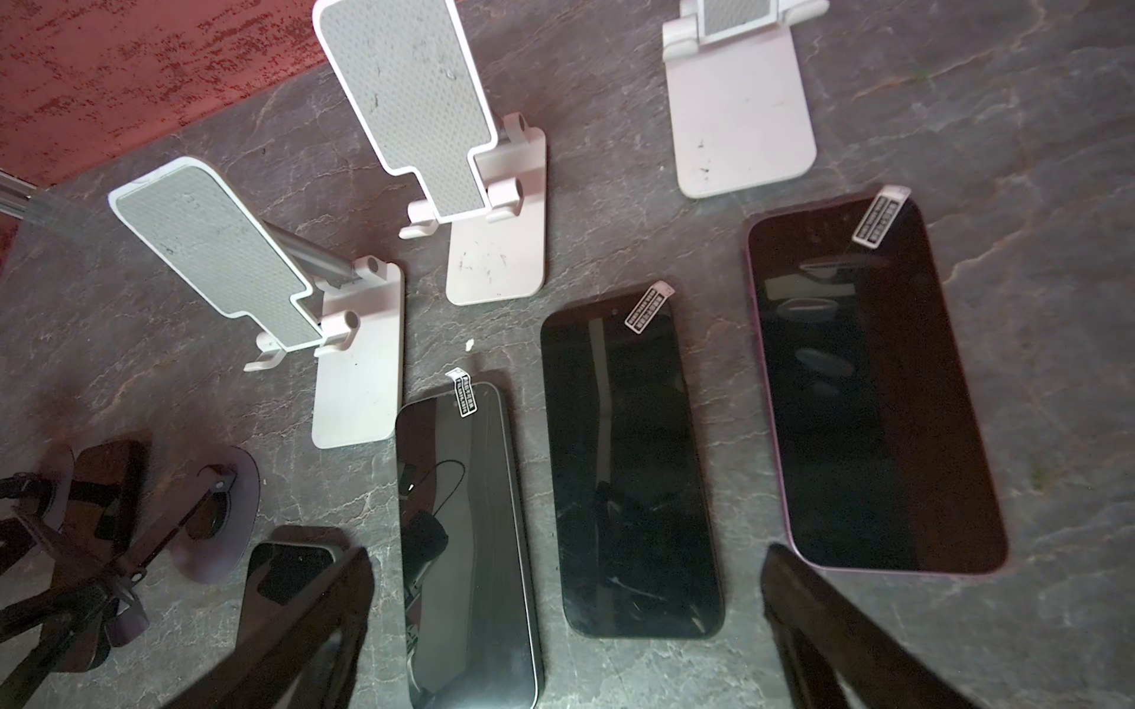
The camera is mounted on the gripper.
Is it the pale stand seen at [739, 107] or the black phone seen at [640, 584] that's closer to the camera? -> The black phone
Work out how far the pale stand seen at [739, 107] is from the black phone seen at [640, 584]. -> 232 millimeters
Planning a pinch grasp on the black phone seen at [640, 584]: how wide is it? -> 71 millimeters
